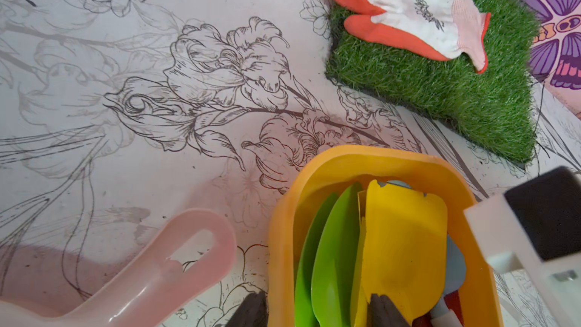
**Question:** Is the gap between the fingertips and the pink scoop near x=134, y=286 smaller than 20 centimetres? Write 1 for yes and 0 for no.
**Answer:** 1

